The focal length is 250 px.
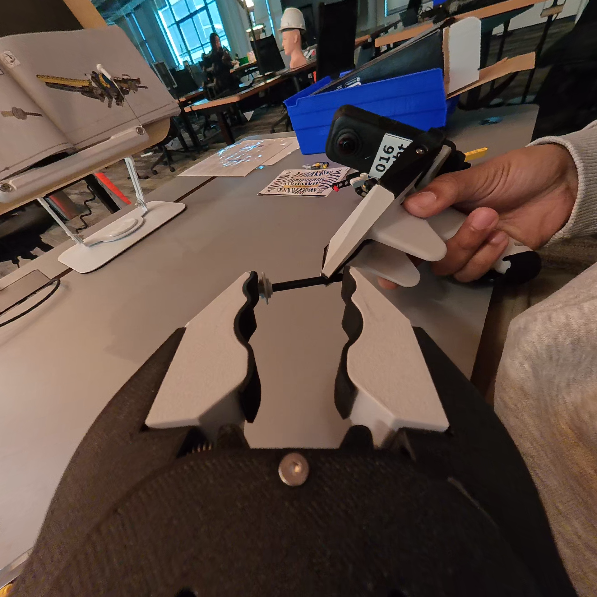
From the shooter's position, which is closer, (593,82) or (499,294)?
(499,294)

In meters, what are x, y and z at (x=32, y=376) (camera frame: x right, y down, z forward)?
(-0.287, 0.084, 0.270)

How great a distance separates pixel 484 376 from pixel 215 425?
0.18m

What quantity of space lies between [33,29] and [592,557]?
67.4cm

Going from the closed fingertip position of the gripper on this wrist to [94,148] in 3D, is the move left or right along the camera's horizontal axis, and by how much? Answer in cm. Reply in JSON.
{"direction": "left", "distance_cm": 29.0}

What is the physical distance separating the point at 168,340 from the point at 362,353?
0.07 metres

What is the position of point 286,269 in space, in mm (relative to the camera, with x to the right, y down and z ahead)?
(-14, -35, 294)

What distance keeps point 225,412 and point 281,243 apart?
0.946 ft

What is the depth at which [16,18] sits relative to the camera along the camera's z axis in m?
0.32

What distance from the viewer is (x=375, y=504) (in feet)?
0.15

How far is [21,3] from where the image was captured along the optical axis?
32.6cm

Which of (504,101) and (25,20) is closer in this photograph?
(25,20)

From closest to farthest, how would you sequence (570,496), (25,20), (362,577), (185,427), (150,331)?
(362,577) → (185,427) → (570,496) → (150,331) → (25,20)

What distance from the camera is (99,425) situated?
6.1cm

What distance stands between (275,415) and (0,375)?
339mm

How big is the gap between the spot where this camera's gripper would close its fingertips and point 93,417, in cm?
22.1

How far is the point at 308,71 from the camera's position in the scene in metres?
2.37

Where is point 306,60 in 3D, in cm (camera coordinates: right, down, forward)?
(8.0, -231.5, 244.0)

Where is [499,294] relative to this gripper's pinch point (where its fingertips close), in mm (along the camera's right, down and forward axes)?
(165, 11, 52)

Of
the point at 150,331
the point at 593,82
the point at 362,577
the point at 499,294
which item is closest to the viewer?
the point at 362,577

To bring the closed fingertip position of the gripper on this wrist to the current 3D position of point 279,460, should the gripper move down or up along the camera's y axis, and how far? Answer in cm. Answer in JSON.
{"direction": "down", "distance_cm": 4.8}

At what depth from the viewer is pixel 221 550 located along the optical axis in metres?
0.04

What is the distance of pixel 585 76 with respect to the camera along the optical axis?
137.0 centimetres

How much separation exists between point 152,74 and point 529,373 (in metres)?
0.61

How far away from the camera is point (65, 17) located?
0.35m

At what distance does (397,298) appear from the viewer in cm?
22.5

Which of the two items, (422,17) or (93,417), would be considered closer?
(93,417)
